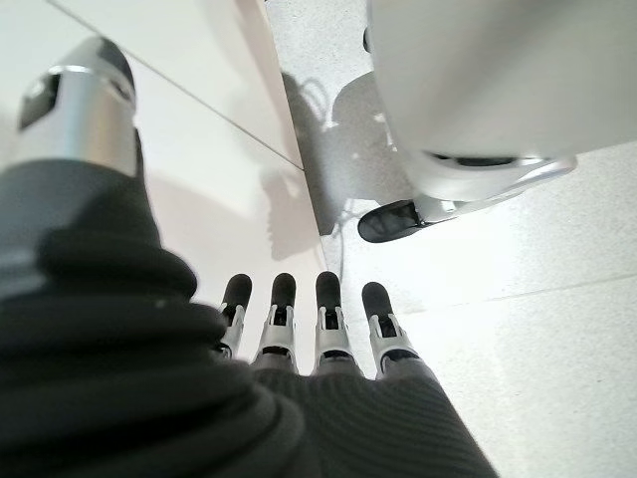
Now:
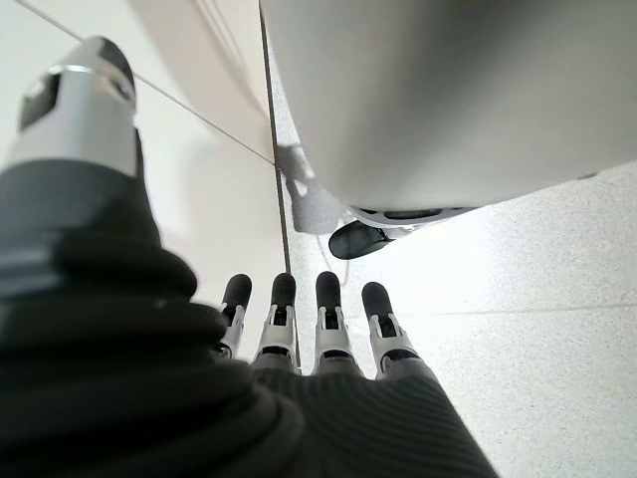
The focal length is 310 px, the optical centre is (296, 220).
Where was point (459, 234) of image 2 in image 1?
[500, 215]
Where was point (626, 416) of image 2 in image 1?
out of view
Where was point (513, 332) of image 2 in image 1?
[569, 308]
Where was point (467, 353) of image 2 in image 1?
[524, 335]
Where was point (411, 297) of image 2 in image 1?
[458, 285]
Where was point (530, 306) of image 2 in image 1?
[583, 279]
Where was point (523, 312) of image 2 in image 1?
[577, 286]
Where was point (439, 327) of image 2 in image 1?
[491, 312]
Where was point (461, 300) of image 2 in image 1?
[511, 282]
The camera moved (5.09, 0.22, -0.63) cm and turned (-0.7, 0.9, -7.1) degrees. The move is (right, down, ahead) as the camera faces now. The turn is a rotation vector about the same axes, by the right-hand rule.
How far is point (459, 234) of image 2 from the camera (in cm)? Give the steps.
Same point in image 1: (500, 215)
Lens distortion: too large to triangulate
Estimated depth ≈ 55.4 cm
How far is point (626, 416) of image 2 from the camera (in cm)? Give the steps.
Same point in image 1: out of view, so can't triangulate
Estimated depth ≈ 49.0 cm
